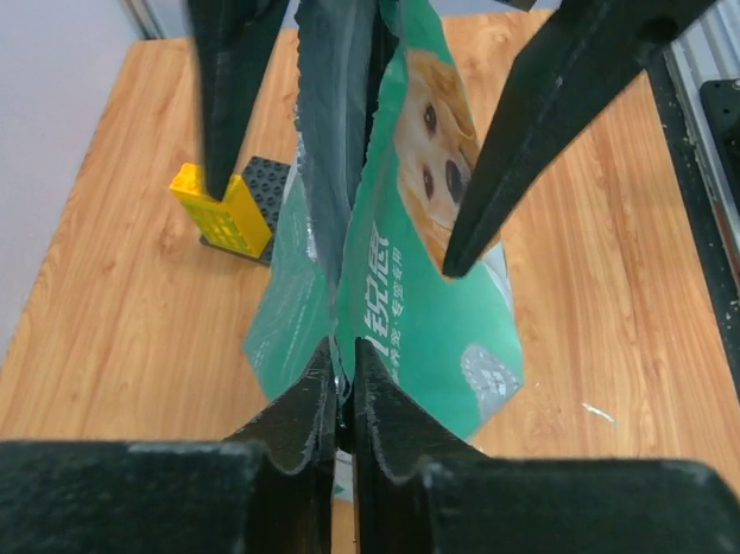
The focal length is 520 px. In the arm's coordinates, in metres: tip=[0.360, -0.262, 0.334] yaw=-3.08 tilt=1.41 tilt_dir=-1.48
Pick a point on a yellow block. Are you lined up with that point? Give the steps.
Yellow block: pixel (221, 214)
Where the gripper would land if lowered vertically: (419, 497)
Gap right in the picture ≈ -0.165 m
Gap up in the picture ≈ 0.241 m
Picture right, in the arm's axes = (cos(yaw), sin(yaw)) = (cos(-3.08), sin(-3.08)) = (-0.998, -0.062)
Picture up, in the arm's axes = (-sin(yaw), cos(yaw)) = (0.062, -0.998)
Move = gap right · picture right + gap up · picture up = -0.165 · (-0.998, -0.062) + 0.241 · (0.062, -0.998) = (0.180, -0.230) m
Target = tip + move = (0.360, -0.262) + (0.180, -0.230) = (0.540, -0.492) m
Distance to move = √(0.180² + (-0.230)²) = 0.292 m
Lined up (within 0.02 m)? 0.292 ≥ 0.02, so no
